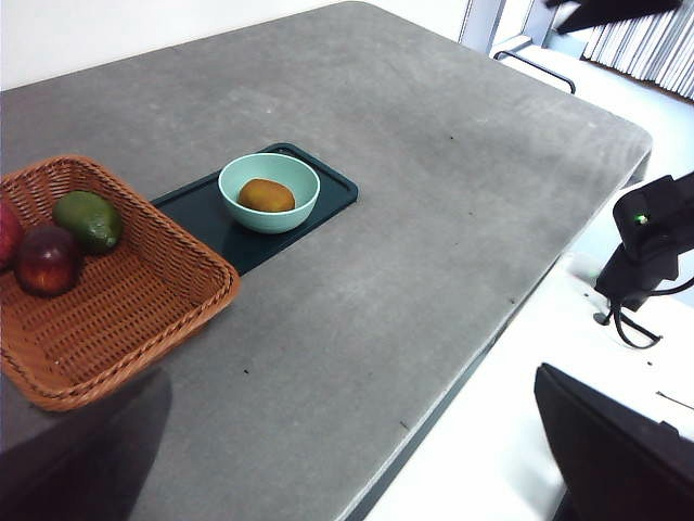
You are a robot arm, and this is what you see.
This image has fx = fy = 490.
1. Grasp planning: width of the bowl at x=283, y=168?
~11.6 centimeters
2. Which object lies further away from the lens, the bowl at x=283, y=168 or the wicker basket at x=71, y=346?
The bowl
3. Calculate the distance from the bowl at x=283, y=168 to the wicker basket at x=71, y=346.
~32.1 centimeters
